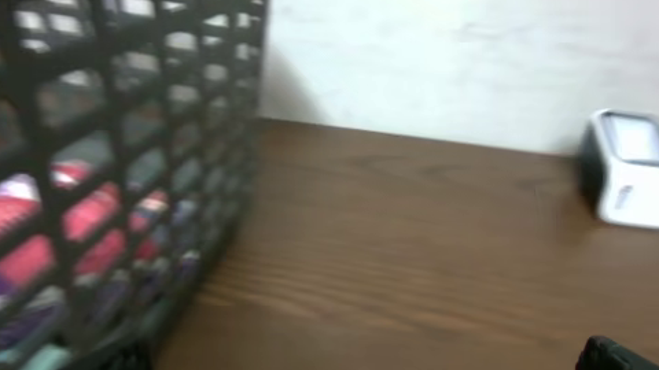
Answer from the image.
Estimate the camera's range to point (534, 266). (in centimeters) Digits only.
37.7

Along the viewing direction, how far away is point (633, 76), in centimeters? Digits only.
52.0

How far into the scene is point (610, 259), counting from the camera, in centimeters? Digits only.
39.0

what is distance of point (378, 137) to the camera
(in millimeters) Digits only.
590

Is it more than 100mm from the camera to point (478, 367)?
Yes

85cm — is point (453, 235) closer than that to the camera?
Yes

